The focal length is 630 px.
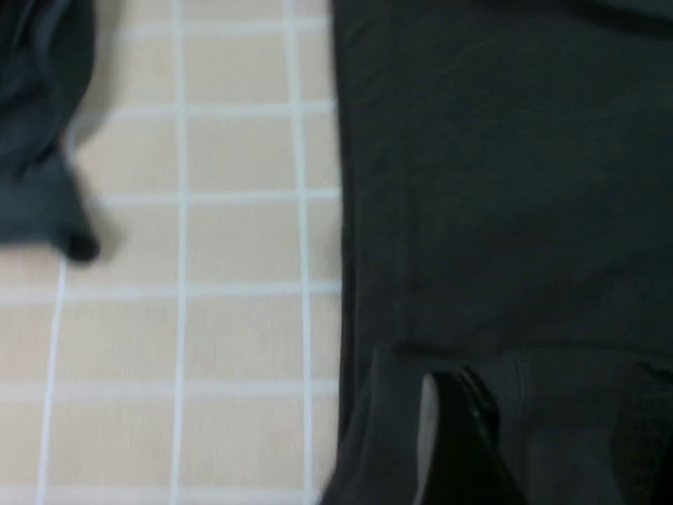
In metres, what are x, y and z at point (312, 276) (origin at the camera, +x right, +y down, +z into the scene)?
(-0.009, 0.009, 0.242)

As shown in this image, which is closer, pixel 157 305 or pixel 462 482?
pixel 462 482

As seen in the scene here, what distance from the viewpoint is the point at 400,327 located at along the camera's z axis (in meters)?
0.229

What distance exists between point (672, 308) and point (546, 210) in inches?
2.14

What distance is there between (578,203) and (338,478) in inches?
5.27

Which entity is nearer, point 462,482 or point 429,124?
point 462,482

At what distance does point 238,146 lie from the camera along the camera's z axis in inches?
10.08

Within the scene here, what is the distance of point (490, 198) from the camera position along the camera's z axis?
24.3 centimetres

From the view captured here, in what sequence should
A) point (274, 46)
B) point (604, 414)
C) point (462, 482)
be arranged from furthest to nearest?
1. point (274, 46)
2. point (604, 414)
3. point (462, 482)

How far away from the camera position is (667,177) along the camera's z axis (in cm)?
24.5

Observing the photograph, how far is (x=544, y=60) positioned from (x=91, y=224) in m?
0.193

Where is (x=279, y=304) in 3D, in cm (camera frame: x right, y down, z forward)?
(-2.2, 2.0, 23.9)

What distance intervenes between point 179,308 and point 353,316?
6.6cm

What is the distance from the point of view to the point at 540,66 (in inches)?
10.27

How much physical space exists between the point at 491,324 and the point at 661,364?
0.060 metres

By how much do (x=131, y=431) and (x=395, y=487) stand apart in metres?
0.096

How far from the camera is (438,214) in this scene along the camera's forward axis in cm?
24.1

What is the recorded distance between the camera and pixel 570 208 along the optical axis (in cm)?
24.2

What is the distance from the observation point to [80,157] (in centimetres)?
25.5

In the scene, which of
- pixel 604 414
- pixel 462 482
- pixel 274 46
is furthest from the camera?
pixel 274 46

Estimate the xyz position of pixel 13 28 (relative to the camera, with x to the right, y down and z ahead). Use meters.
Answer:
(-0.133, -0.092, 0.257)

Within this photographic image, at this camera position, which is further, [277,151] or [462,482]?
[277,151]

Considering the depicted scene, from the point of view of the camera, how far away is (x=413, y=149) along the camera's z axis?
25.1 cm
